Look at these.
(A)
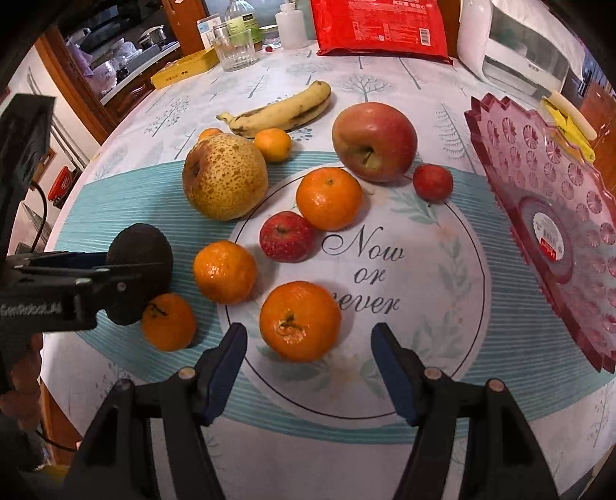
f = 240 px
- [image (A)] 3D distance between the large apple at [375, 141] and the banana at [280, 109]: 0.12 m
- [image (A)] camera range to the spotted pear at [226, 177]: 0.14 m
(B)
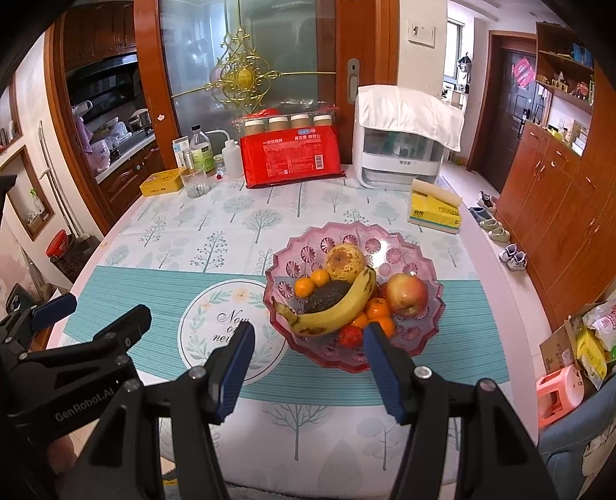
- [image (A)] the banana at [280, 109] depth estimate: 0.20 m
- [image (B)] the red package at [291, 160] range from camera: 0.62 m
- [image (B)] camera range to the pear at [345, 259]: 0.38 m
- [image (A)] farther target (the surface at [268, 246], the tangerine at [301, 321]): The surface at [268, 246]
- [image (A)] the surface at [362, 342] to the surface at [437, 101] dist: 0.33 m
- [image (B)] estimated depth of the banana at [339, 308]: 0.31 m
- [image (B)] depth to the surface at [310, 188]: 0.65 m
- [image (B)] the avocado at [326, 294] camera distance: 0.35 m
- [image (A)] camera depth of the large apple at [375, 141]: 0.14 m
